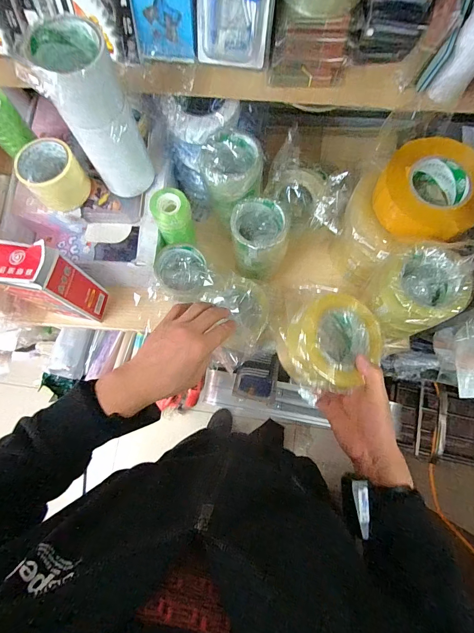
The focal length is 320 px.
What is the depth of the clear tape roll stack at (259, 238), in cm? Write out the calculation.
Endpoints: (259, 197), (259, 279)
True size ≈ 14.0 cm
Size in the image = 279 − 197 = 82 px
Distance from the camera = focal length × true size ÷ size in the image = 320 × 14.0 ÷ 82 = 54.6 cm
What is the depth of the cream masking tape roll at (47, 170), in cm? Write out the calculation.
Endpoints: (25, 145), (84, 203)
True size ≈ 13.7 cm
Size in the image = √((84 − 25)² + (203 − 145)²) = 83 px
Distance from the camera = focal length × true size ÷ size in the image = 320 × 13.7 ÷ 83 = 52.8 cm
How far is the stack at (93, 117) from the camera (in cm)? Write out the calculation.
Endpoints: (30, 26), (153, 180)
True size ≈ 28.3 cm
Size in the image = √((153 − 30)² + (180 − 26)²) = 197 px
Distance from the camera = focal length × true size ÷ size in the image = 320 × 28.3 ÷ 197 = 46.0 cm
